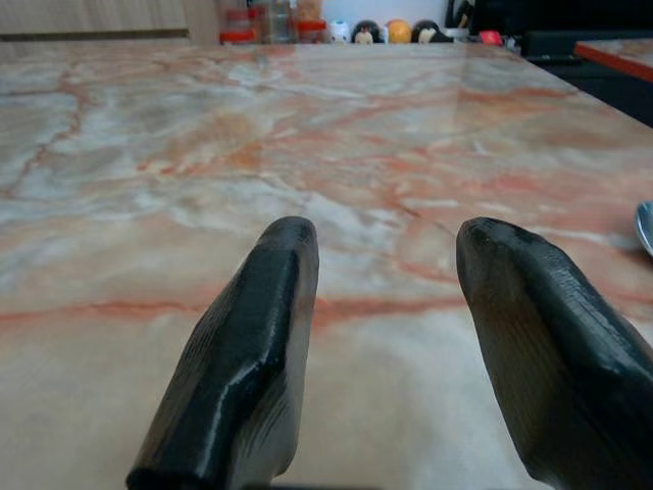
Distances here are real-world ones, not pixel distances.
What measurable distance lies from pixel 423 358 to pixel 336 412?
4.3 centimetres

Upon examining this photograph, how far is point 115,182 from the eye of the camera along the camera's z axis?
30.2 centimetres

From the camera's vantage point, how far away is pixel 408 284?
20.2cm

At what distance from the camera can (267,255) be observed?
0.245 feet

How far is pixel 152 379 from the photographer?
15.8cm

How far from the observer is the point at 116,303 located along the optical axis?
194 mm

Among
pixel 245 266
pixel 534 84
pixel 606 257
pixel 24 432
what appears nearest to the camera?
pixel 245 266

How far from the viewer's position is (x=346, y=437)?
0.448 feet

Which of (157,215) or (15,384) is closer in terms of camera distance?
(15,384)

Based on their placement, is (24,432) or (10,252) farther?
(10,252)

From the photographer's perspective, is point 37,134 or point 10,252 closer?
point 10,252

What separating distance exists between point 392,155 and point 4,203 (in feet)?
0.923

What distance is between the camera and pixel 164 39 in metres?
1.007

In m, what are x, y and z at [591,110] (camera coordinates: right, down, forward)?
(0.277, -0.135, 0.428)

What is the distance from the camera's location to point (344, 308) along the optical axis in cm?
18.8

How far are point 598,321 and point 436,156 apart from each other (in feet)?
0.945

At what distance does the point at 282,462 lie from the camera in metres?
0.068

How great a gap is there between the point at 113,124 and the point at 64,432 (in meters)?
0.355

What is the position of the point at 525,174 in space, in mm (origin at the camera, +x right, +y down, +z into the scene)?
(148, -49, 304)

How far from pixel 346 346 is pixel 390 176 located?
166 mm

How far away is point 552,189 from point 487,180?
0.043 meters

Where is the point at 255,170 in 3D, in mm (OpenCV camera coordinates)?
(-54, -53, 313)

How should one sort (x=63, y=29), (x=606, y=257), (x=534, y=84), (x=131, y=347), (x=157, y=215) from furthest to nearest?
(x=63, y=29), (x=534, y=84), (x=157, y=215), (x=606, y=257), (x=131, y=347)
